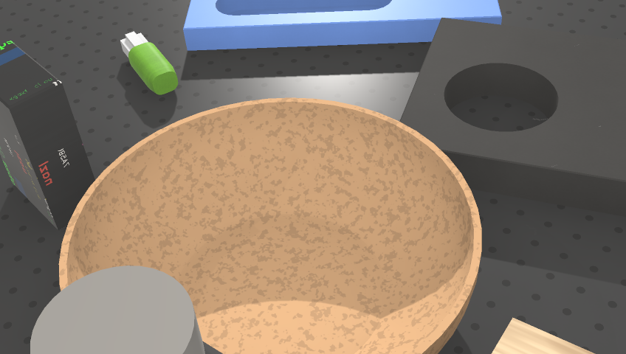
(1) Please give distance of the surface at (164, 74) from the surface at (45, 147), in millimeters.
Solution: 96 millimetres
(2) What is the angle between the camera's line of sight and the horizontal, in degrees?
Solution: 43°
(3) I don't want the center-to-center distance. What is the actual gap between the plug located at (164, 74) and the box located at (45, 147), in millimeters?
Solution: 58 millimetres
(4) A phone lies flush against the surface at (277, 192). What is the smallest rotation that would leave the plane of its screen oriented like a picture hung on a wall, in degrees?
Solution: 64°
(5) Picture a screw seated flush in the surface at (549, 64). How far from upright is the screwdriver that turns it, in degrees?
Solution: 0°
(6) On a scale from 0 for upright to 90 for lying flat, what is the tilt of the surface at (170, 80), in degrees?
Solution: 0°
